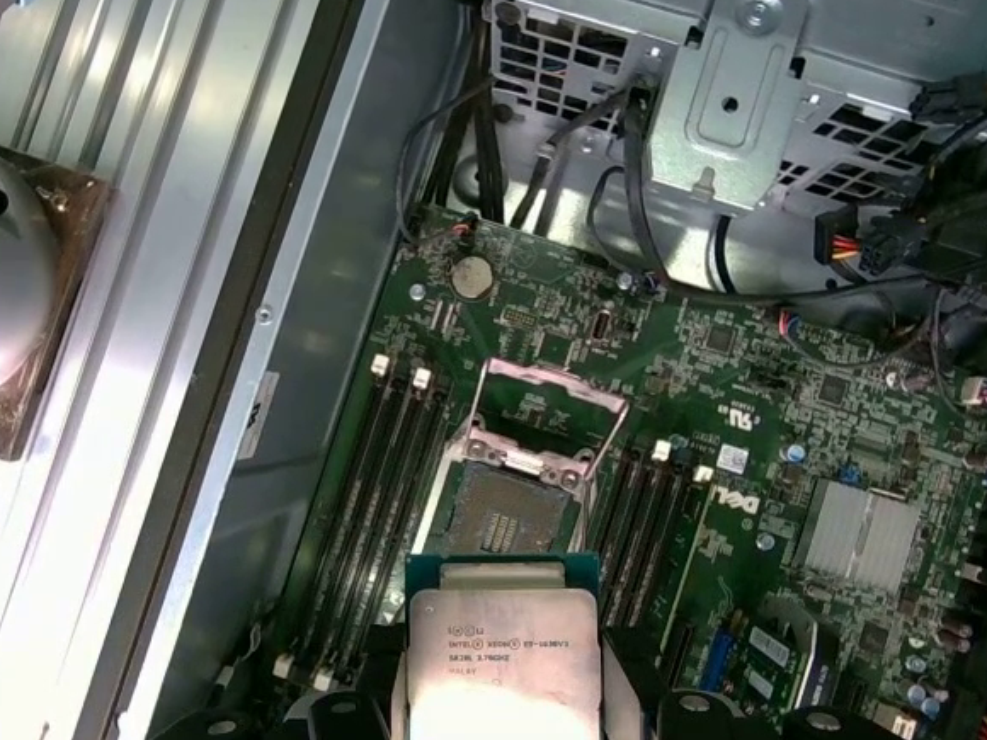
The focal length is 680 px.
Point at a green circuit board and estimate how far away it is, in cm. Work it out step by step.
Pixel: (724, 397)
Endpoints: (337, 434), (937, 626)
Span in pixels = sqrt((937 - 337)^2 + (626 - 434)^2) = 630 px
True span ≈ 29.8 cm
Depth = focal length * true span / span in pixels = 680 * 29.8 / 630 = 32.2 cm
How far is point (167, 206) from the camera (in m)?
0.353
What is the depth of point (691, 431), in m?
0.322
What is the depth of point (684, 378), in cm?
32.4
